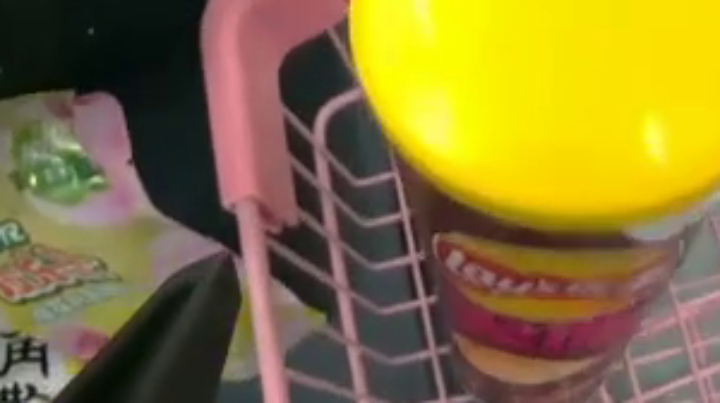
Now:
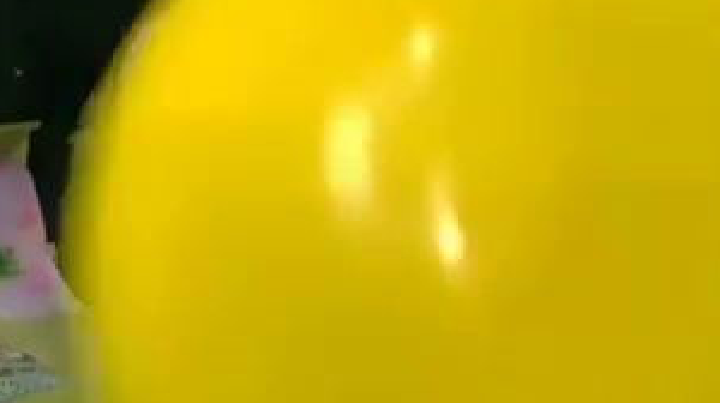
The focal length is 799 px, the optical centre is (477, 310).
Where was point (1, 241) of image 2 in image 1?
[94, 158]
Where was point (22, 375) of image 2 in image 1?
[90, 286]
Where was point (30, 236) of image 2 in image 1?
[118, 153]
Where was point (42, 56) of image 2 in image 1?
[82, 30]
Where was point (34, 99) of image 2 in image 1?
[72, 69]
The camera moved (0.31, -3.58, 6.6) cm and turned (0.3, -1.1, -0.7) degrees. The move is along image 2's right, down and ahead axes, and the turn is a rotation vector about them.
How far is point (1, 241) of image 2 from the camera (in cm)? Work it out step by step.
Same point in image 1: (94, 158)
Lens distortion: small
Without the rotation = (94, 158) rotated by (-0.3, 1.1, 0.7) degrees = (115, 159)
Parallax in x = 115 − 1 = 114 px
Pixels from centre = 115 − 477 = -362 px
Depth = (focal length × move right − pixels from centre × move ahead) ÷ parallax = (799 × 0.31 − (-362) × 6.6) ÷ 114 = (247.69 − (-2389.2)) ÷ 114 = 2636.89 ÷ 114 = 23.1 cm
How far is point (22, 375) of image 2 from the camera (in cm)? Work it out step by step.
Same point in image 1: (90, 286)
Lens distortion: small
Without the rotation = (90, 286) rotated by (-0.3, 1.1, 0.7) degrees = (109, 286)
Parallax in y = 286 − 375 = -89 px
Pixels from centre = 286 − 310 = -24 px
Depth = (focal length × move down − pixels from centre × move ahead) ÷ parallax = (799 × (-3.58) − (-24) × 6.6) ÷ (-89) = (-2860.42 − (-158.4)) ÷ (-89) = -2702.02 ÷ (-89) = 30.4 cm
